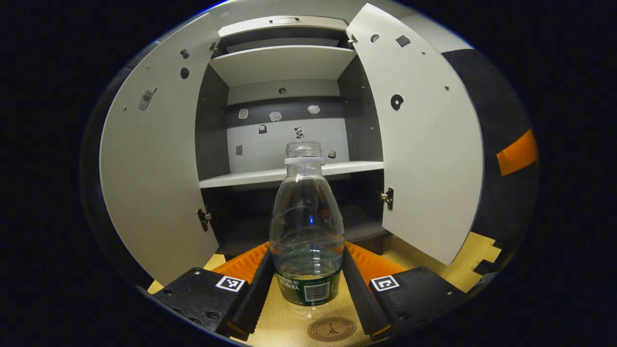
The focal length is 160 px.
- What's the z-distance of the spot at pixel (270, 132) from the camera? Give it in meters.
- It's roughly 0.551 meters from the lens.
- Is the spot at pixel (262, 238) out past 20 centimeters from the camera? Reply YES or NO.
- YES
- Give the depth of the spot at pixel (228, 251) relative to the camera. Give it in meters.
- Roughly 0.293 meters.
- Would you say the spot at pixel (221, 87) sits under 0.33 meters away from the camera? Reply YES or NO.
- NO
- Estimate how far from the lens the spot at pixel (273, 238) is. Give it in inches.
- Somewhere near 4.3 inches.
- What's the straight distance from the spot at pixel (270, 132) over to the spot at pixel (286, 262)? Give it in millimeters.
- Roughly 535 millimeters in a straight line.
